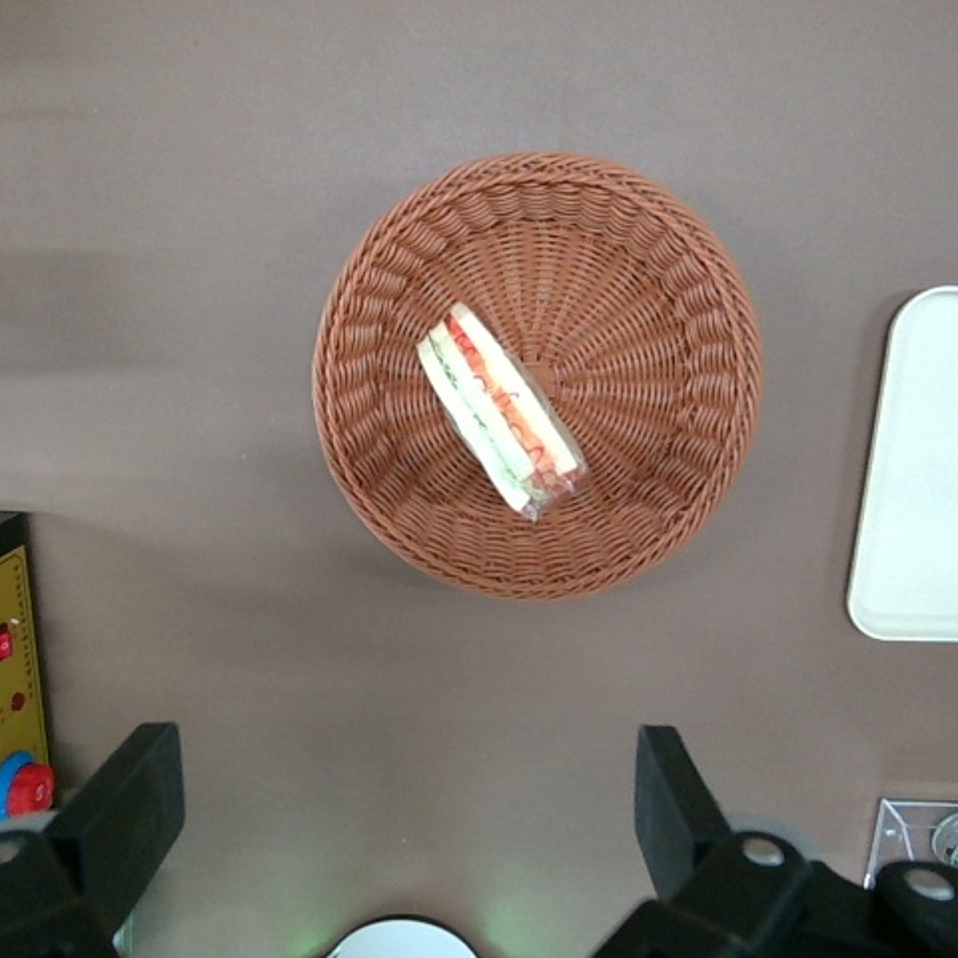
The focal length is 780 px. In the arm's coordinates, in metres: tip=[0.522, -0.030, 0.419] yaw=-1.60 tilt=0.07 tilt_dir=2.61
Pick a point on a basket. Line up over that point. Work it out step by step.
Basket: at (667, 322)
Going straight down, the gripper lands at: (472, 431)
Offset right in the picture ≈ 0.136 m
Offset up in the picture ≈ 0.078 m
Picture right, in the arm's axes = (cos(yaw), sin(yaw)) = (cos(-1.60), sin(-1.60)) = (-0.029, -1.000)
Picture up, in the arm's axes = (-sin(yaw), cos(yaw)) = (1.000, -0.029)
Move = offset right × picture right + offset up × picture up = 0.136 × (-0.029, -1.000) + 0.078 × (1.000, -0.029) = (0.074, -0.138) m
Goal = tip + move = (0.522, -0.030) + (0.074, -0.138) = (0.596, -0.168) m
Length of the move = √(0.074² + (-0.138)²) = 0.157 m
Lined up already (within 0.02 m)? 0.157 ≥ 0.02, so no
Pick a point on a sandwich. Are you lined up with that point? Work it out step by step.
Sandwich: at (501, 414)
Going straight down, the gripper lands at: (472, 431)
Offset right in the picture ≈ 0.021 m
Offset up in the picture ≈ 0.026 m
Picture right, in the arm's axes = (cos(yaw), sin(yaw)) = (cos(-1.60), sin(-1.60)) = (-0.029, -1.000)
Picture up, in the arm's axes = (-sin(yaw), cos(yaw)) = (1.000, -0.029)
Move = offset right × picture right + offset up × picture up = 0.021 × (-0.029, -1.000) + 0.026 × (1.000, -0.029) = (0.025, -0.022) m
Goal = tip + move = (0.522, -0.030) + (0.025, -0.022) = (0.547, -0.052) m
Length of the move = √(0.025² + (-0.022)²) = 0.033 m
Lined up (within 0.02 m)? 0.033 ≥ 0.02, so no
